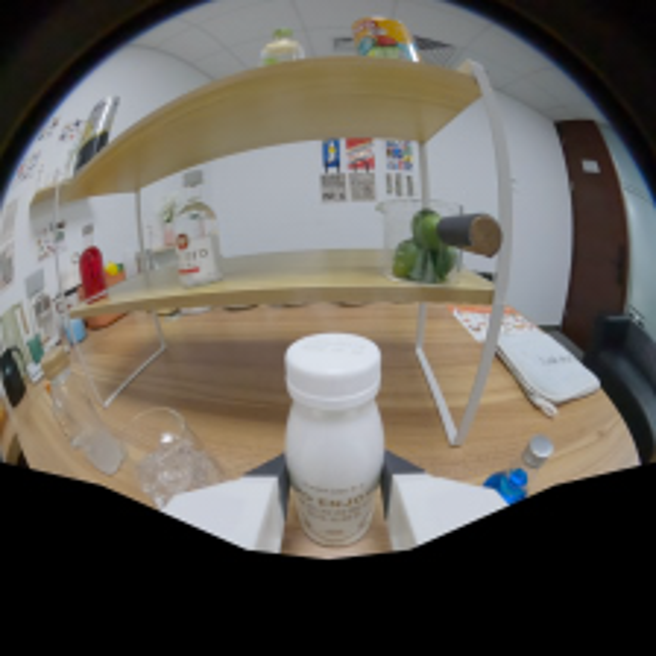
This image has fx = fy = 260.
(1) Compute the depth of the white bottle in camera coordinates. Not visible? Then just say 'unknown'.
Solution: 8.8 cm.
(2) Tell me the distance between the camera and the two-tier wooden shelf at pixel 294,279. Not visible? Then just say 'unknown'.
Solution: 18.1 cm.
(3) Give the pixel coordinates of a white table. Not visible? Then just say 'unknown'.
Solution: unknown
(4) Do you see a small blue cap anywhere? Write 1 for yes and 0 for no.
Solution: 1
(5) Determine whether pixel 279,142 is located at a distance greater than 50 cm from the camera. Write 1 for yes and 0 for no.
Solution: 0
